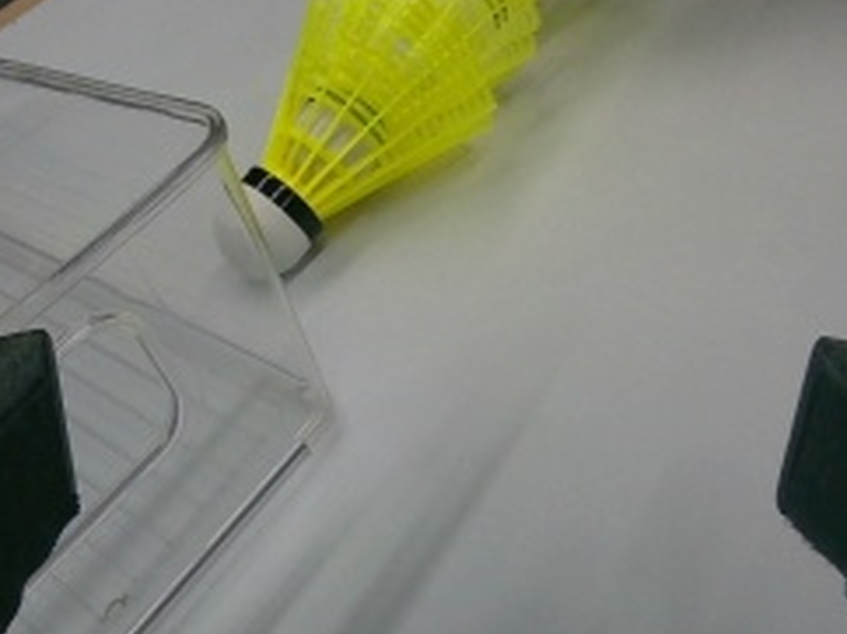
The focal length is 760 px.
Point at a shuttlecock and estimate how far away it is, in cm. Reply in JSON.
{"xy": [414, 40], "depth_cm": 20.7}
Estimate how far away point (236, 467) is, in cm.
17.8
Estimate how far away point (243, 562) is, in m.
0.162
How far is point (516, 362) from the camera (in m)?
0.178
